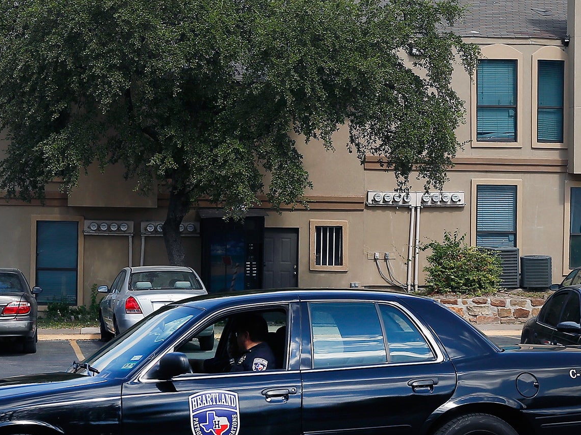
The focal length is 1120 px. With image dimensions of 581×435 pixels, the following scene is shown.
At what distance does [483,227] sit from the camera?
27.6 m

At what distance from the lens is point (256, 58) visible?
21.5m

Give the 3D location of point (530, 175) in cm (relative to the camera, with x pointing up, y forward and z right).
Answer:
(103, 2753, 584)

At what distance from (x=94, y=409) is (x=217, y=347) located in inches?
42.2

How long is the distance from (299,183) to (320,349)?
14.9 metres

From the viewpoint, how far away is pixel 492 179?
2746cm

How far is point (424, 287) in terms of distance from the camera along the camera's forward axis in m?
26.7

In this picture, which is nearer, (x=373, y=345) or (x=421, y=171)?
(x=373, y=345)

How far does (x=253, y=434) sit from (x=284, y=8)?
15.5 m

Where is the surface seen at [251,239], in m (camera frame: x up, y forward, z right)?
(-0.53, 26.70, -0.94)

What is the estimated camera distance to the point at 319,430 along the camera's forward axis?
24.4ft

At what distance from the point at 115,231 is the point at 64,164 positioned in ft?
14.1

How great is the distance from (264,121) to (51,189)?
6.77 metres

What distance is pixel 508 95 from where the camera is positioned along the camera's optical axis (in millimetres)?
27423

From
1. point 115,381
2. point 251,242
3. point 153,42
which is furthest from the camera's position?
point 251,242

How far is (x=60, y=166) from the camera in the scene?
2237 centimetres

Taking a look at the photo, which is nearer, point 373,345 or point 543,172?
point 373,345

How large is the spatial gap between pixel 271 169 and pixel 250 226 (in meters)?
4.53

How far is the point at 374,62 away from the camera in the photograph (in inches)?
854

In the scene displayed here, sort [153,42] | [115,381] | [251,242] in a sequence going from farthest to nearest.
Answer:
1. [251,242]
2. [153,42]
3. [115,381]

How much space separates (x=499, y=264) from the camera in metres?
26.0

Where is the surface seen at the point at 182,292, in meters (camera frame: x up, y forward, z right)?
(-1.29, 19.21, -1.85)

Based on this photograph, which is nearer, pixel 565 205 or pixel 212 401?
pixel 212 401
